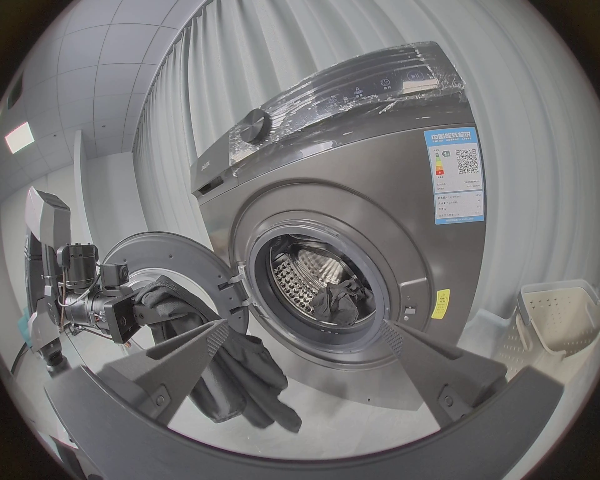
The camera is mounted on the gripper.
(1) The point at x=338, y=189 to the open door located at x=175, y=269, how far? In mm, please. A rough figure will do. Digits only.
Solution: 391
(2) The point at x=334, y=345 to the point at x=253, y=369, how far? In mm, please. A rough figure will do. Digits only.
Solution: 199
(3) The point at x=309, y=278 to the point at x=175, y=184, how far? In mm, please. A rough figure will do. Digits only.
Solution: 1549
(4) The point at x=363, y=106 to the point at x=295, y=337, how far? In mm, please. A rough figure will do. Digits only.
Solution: 488
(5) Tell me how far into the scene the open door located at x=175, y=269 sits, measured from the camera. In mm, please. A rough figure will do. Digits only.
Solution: 323
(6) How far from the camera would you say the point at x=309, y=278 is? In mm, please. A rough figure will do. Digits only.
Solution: 667
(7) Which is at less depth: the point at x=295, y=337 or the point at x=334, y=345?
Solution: point at x=334, y=345
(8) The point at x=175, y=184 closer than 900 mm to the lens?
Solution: no
